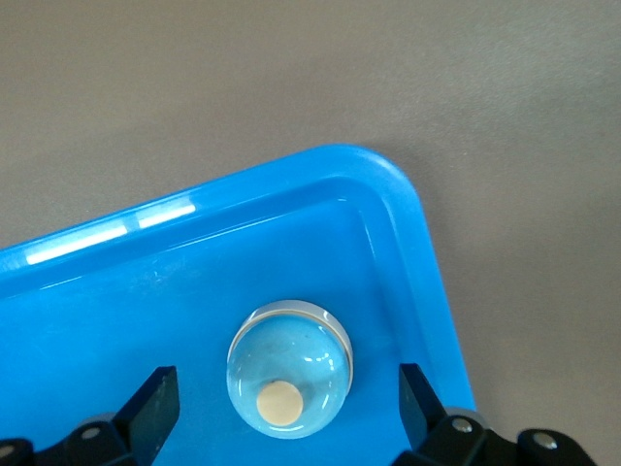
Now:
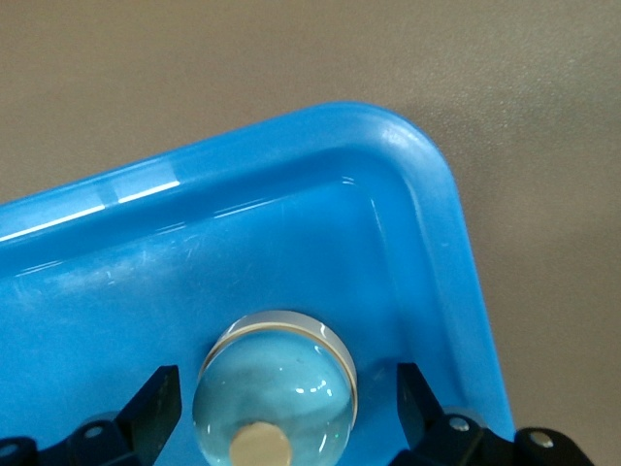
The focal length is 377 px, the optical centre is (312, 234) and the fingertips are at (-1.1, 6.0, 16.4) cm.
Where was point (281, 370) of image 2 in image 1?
[293, 344]
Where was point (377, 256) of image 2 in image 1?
[366, 257]
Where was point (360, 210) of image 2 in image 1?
[352, 221]
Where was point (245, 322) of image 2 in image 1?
[264, 309]
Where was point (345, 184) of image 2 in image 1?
[340, 201]
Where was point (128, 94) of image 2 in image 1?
[169, 132]
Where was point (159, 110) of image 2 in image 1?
[193, 144]
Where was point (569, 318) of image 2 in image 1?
[518, 303]
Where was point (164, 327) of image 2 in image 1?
[198, 314]
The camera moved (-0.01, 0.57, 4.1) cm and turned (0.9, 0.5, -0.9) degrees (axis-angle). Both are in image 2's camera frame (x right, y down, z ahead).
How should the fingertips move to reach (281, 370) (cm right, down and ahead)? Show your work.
In image 1: (293, 344)
Lens distortion: small
With the camera's turn undone = (293, 344) rotated by (-0.9, -0.5, 0.9) degrees = (288, 350)
Shift in y = 350 − 370 = -20 px
Pixels from centre = 350 − 234 = 116 px
Depth = (focal length × move down − pixels from centre × move ahead) ÷ shift = (377 × 0.57 − 116 × 4.1) ÷ (-20) = (214.89 − 475.6) ÷ (-20) = -260.71 ÷ (-20) = 13.0 cm
Right of the camera = (x − centre x) × depth ÷ focal length = (281 − 312) × 13.0 ÷ 377 = -1.1 cm
Down from the camera = (y − centre y) × depth ÷ focal length = (370 − 234) × 13.0 ÷ 377 = 4.7 cm
From the fingertips = (right, down, depth) − fingertips = (-1.1, 4.7, 13.0) − (-1.1, 6.0, 16.4) = (0.0, -1.3, -3.4) cm
Between the fingers? maybe
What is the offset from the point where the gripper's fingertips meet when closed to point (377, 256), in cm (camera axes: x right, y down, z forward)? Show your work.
In image 1: (366, 257)
Lens distortion: small
With the camera's turn undone = (366, 257) rotated by (-0.9, -0.5, 0.9) degrees = (362, 264)
Shift in x = 362 − 377 = -15 px
Pixels from centre = 362 − 312 = 50 px
Depth = (focal length × move right − pixels from centre × move ahead) ÷ shift = (377 × (-0.01) − 50 × 4.1) ÷ (-15) = (-3.77 − 205) ÷ (-15) = -208.77 ÷ (-15) = 13.9 cm
Right of the camera = (x − centre x) × depth ÷ focal length = (377 − 312) × 13.9 ÷ 377 = 2.4 cm
Down from the camera = (y − centre y) × depth ÷ focal length = (256 − 234) × 13.9 ÷ 377 = 0.8 cm
From the fingertips = (right, down, depth) − fingertips = (2.4, 0.8, 13.9) − (-1.1, 6.0, 16.4) = (3.5, -5.2, -2.5) cm
Between the fingers? no
